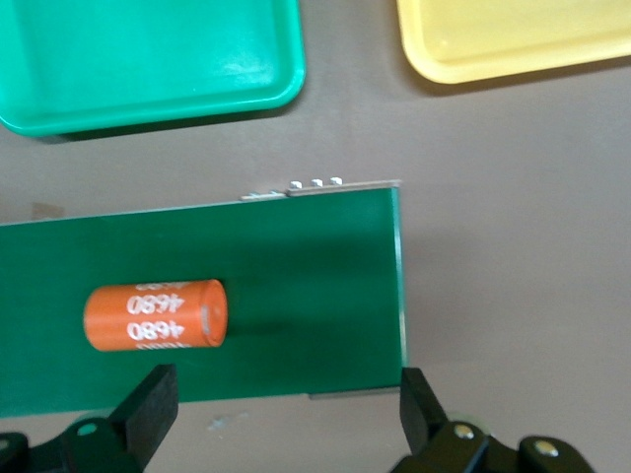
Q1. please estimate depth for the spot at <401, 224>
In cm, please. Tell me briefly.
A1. The spot at <401, 224> sits about 33.9 centimeters away.

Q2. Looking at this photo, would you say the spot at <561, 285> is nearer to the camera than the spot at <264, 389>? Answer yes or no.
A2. No.

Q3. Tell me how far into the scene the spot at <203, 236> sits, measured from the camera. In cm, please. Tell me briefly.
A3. Depth: 27.1 centimeters.

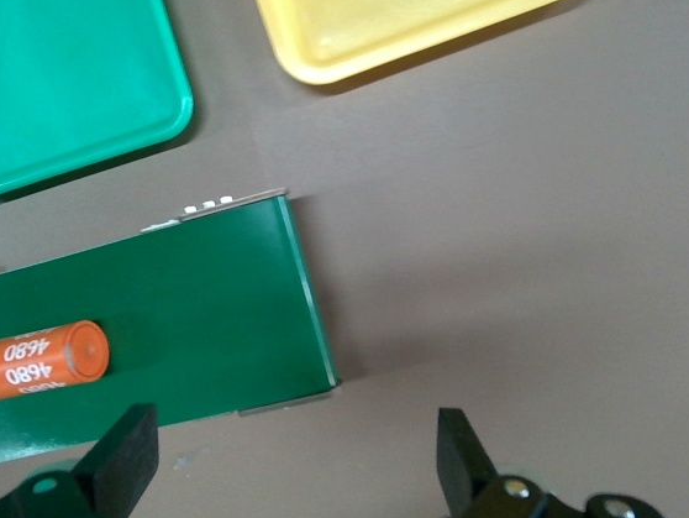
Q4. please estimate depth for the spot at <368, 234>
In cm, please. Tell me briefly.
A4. The spot at <368, 234> sits about 41.0 centimeters away.

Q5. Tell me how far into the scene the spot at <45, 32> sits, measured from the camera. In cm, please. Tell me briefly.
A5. Depth: 39.9 centimeters.

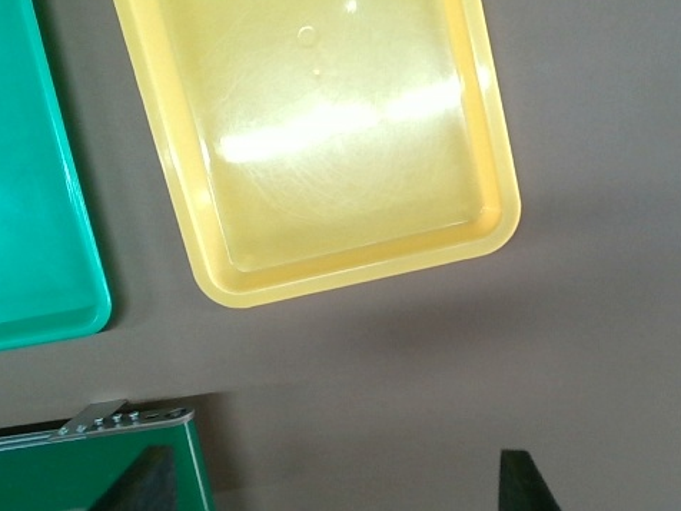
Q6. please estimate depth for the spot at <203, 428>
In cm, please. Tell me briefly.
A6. The spot at <203, 428> sits about 50.6 centimeters away.

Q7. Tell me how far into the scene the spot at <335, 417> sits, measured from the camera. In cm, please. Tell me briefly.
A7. Depth: 49.2 centimeters.

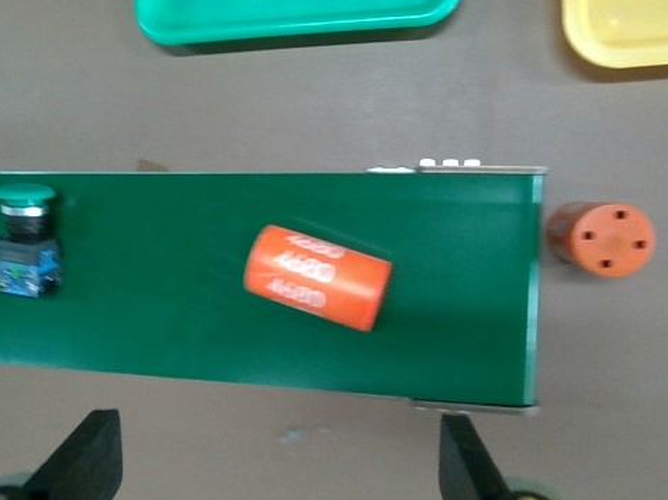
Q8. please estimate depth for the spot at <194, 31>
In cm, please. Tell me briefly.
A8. The spot at <194, 31> sits about 41.4 centimeters away.

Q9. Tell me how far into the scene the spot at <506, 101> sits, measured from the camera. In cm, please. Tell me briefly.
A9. Depth: 40.5 centimeters.

